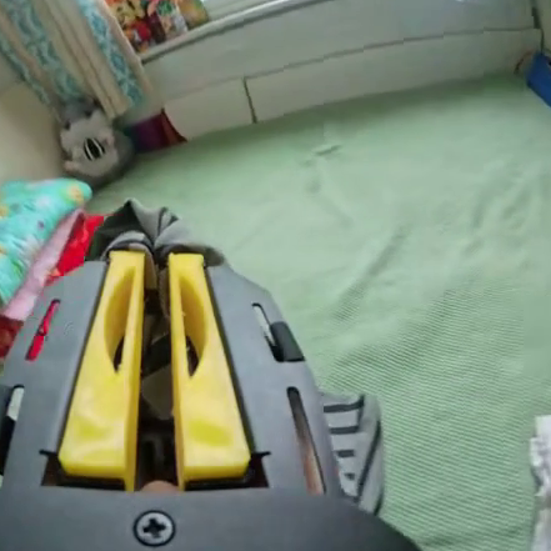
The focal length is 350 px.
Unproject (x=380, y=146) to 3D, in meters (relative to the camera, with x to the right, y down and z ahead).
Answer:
(0.328, -0.373, 1.012)

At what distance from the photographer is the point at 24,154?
1089 mm

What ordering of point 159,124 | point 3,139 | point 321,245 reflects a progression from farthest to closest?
1. point 159,124
2. point 3,139
3. point 321,245

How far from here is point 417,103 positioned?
115.3 cm

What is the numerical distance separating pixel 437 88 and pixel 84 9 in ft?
4.511

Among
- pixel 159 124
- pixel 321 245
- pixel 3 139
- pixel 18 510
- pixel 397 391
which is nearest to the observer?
pixel 18 510

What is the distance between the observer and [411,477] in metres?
0.423

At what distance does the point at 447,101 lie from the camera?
1.104 metres

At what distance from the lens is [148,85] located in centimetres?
124.0

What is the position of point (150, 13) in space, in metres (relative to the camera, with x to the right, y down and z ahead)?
(-0.437, -1.078, 1.124)

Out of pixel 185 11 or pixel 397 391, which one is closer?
pixel 397 391

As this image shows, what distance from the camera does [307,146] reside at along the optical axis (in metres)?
1.125

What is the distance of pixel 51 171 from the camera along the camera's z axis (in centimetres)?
120.8

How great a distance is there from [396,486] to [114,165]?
1421 mm

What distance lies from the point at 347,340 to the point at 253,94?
43.42 inches

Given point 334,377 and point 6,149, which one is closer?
point 334,377

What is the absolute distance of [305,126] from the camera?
4.043 feet

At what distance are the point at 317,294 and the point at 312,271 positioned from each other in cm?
6.3

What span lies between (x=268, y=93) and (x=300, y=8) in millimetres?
359

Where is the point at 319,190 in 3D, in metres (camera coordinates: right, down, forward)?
(0.123, -0.224, 0.939)

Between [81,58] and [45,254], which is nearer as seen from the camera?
[45,254]

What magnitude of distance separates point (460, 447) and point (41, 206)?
110.2 centimetres

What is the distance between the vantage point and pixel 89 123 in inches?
47.88
